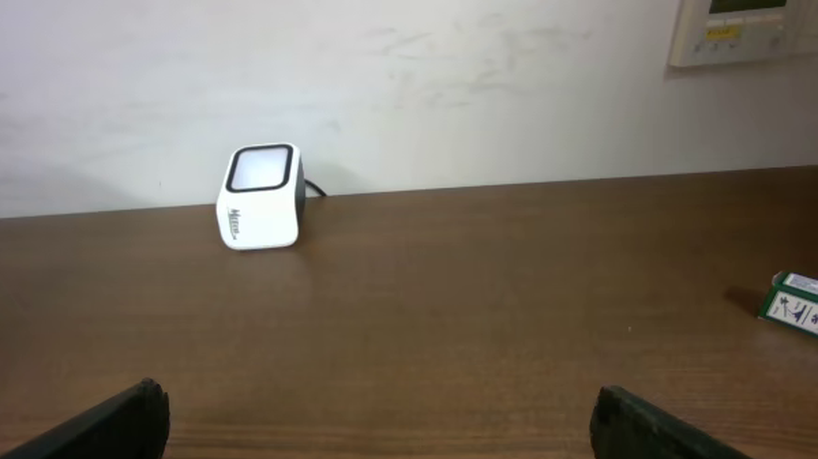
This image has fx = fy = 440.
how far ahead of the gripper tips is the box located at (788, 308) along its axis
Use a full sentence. Along where the gripper points, the separation between its tips and the box located at (788, 308) is 20.7 cm.
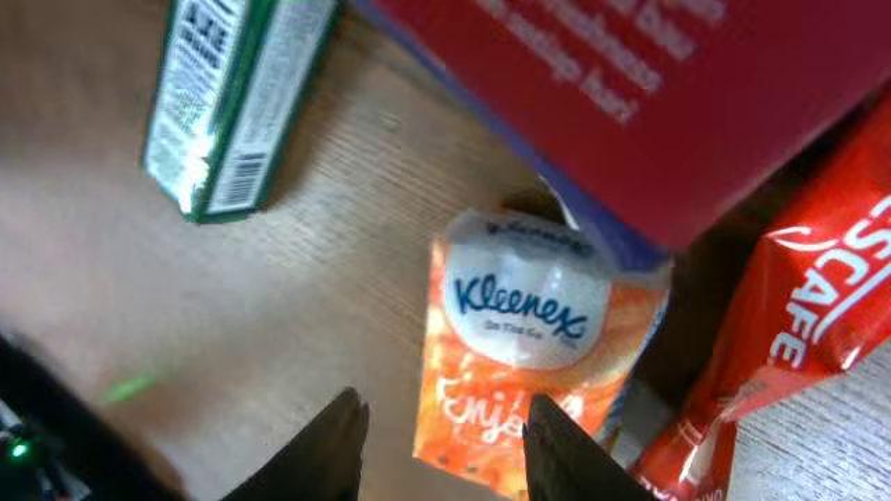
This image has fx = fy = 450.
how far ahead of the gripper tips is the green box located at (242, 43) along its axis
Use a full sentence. Along where the gripper points, the separation between its tips and the green box located at (242, 43) is 6.3 cm.
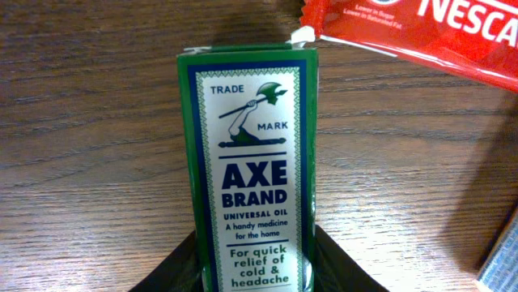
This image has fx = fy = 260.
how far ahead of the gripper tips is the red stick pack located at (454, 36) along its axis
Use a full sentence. Along where the gripper points, the separation between its tips and the red stick pack located at (454, 36) is 1.4 cm.
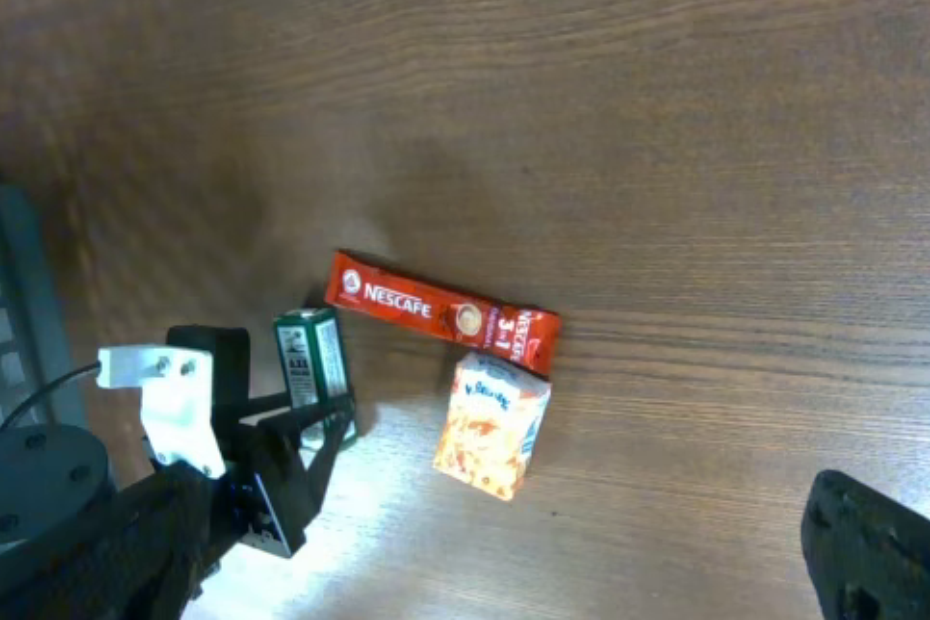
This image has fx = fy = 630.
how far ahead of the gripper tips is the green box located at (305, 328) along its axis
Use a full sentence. Along where the gripper points, the separation between its tips and the green box located at (305, 328) is 26.9 cm.
